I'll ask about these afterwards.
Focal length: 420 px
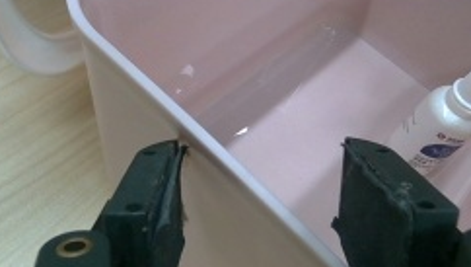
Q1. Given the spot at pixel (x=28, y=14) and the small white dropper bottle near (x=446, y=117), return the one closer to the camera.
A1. small white dropper bottle near (x=446, y=117)

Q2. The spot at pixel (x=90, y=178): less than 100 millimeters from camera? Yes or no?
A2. no

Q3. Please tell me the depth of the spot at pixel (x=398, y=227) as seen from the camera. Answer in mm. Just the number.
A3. 70

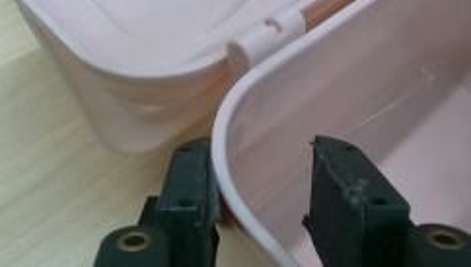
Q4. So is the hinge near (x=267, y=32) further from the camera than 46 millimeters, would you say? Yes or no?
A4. yes

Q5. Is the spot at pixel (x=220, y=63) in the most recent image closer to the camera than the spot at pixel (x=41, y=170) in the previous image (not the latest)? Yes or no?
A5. yes

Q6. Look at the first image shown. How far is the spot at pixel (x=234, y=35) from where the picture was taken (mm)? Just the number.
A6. 225

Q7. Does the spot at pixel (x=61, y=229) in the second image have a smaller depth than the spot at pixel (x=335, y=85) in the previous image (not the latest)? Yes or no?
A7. yes

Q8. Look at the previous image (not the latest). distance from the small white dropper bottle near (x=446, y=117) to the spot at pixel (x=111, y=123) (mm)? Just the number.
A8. 163

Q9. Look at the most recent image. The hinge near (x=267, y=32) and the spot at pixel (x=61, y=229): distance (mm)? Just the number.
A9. 159

